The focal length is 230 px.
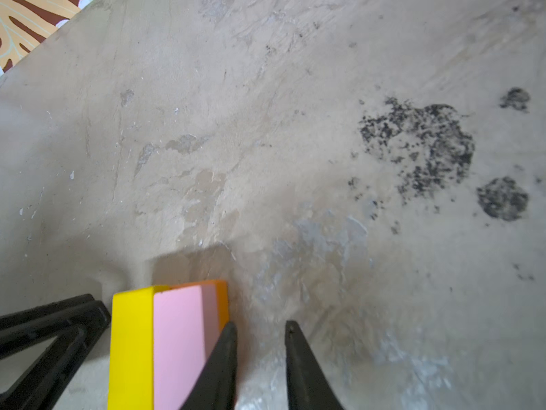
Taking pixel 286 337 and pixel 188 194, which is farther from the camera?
pixel 188 194

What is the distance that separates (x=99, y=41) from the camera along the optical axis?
0.247 metres

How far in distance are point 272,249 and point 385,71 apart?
121mm

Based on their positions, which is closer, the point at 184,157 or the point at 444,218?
the point at 444,218

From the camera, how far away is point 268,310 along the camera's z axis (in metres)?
0.129

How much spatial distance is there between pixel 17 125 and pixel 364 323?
0.403 metres

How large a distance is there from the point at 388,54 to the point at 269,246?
13.2 cm

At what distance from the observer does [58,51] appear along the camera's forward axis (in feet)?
0.883

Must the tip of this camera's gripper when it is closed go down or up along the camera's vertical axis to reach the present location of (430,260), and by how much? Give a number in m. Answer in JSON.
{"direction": "up", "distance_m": 0.025}

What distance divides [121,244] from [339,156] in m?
0.167

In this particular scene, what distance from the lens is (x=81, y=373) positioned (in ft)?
0.501

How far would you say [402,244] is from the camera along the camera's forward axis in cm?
11.9

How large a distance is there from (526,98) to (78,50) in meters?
0.397

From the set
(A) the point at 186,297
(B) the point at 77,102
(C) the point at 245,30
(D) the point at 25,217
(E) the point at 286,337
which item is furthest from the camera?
(B) the point at 77,102

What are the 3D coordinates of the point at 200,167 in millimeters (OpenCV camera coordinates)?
(-53, -25, 165)

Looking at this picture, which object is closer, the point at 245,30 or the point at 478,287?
the point at 478,287

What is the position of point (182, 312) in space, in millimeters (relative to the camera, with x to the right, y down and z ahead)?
(-45, 49, 110)

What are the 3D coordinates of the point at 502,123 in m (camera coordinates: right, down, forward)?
(0.112, -0.038, 0.120)

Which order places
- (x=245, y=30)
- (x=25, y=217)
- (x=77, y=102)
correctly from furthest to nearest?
(x=77, y=102) > (x=25, y=217) > (x=245, y=30)

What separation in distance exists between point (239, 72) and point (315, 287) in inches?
6.04

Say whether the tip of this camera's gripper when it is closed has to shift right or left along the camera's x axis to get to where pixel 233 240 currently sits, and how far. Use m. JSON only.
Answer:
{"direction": "left", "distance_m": 0.018}

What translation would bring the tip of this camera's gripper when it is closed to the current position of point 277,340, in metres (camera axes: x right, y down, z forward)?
(0.009, 0.018, 0.030)

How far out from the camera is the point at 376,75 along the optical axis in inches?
5.68

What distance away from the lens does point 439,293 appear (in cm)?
11.1

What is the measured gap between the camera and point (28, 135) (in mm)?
244

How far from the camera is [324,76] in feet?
0.506

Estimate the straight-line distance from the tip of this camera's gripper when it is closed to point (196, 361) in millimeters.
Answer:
34
